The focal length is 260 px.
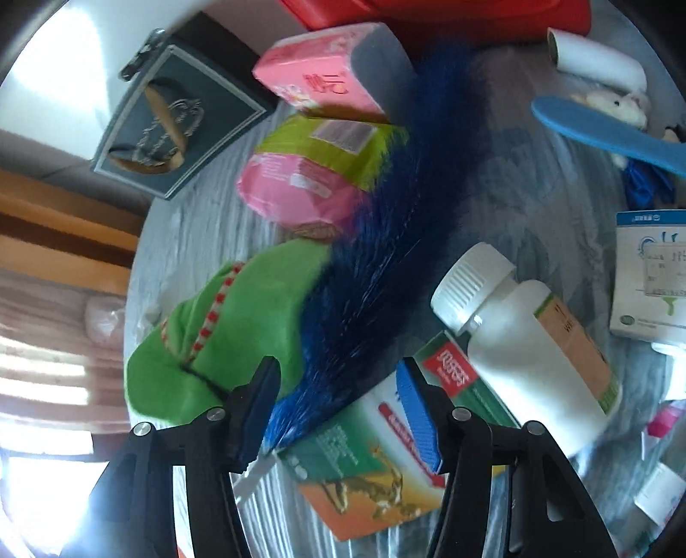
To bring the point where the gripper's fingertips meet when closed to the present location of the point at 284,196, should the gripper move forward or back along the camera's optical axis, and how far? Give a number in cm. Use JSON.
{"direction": "forward", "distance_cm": 2.9}

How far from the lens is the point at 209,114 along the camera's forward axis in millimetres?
249

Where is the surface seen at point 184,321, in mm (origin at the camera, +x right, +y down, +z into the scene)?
(-106, 19, 160)

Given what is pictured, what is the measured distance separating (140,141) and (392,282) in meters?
0.381

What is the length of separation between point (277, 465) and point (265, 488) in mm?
37

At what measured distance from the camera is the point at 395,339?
14.0 centimetres

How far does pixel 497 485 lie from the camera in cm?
8.8

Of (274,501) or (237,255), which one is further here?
(237,255)

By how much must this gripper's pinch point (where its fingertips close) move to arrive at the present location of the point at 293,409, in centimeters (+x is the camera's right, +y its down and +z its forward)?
(-2.7, 3.0, 1.0)

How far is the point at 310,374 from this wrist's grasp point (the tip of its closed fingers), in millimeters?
19

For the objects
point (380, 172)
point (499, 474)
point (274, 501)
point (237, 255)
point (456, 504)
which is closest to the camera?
point (456, 504)

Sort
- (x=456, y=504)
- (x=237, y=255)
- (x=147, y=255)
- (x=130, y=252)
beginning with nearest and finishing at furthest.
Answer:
(x=456, y=504), (x=237, y=255), (x=147, y=255), (x=130, y=252)

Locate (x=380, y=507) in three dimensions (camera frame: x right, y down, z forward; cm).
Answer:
(2.4, 11.9, 11.0)

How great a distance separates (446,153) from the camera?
0.449ft

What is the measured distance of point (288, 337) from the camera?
12.9 centimetres

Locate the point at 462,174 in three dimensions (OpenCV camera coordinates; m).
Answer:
(0.075, -0.071, 0.136)

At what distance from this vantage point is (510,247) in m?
0.117

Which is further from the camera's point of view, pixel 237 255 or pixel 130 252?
pixel 130 252

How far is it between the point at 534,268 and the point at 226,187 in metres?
0.307

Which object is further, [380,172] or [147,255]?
[147,255]

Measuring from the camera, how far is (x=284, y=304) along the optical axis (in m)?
0.132

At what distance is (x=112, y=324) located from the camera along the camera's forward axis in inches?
35.34

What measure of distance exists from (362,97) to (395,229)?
0.091 m

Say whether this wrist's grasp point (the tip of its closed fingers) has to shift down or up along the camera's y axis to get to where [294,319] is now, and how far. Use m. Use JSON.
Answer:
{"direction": "up", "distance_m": 0.024}

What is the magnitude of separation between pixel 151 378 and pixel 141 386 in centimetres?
1.5

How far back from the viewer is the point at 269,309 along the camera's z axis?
0.135m
